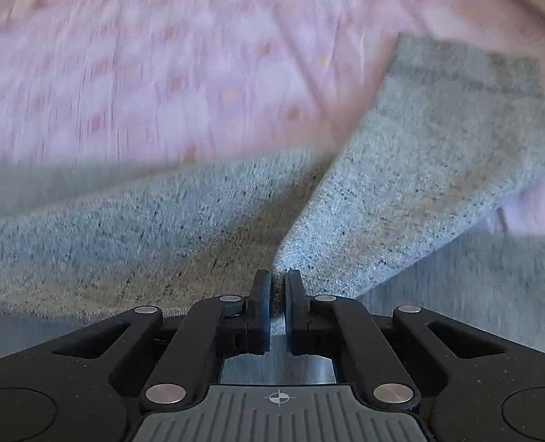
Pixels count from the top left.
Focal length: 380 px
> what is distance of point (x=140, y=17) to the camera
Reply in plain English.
That's 38.9 cm.
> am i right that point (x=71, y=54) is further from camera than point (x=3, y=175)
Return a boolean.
true
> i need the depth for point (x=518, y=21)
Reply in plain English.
Estimated at 28.6 cm.
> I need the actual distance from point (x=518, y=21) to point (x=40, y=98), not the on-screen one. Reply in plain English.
Roughly 52.0 cm in a straight line.
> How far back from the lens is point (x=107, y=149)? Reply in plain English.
It's 30.9 cm away.
